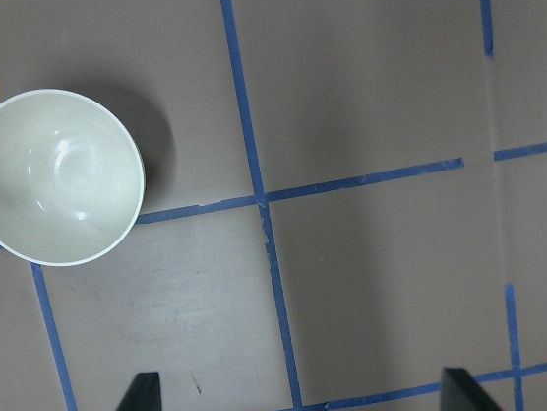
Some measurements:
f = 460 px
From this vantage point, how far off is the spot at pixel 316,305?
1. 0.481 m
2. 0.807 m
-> 1. 0.481 m
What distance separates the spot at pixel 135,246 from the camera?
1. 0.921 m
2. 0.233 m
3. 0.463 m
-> 3. 0.463 m
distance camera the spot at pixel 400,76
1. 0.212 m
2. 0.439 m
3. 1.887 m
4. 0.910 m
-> 2. 0.439 m
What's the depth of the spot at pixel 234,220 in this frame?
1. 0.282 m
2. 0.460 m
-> 2. 0.460 m
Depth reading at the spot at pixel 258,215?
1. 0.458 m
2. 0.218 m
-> 1. 0.458 m
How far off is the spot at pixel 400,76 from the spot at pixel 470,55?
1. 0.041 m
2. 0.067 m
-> 2. 0.067 m
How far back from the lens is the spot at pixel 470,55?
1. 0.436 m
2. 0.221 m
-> 1. 0.436 m
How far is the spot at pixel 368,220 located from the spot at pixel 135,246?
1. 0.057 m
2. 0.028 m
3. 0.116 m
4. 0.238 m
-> 4. 0.238 m
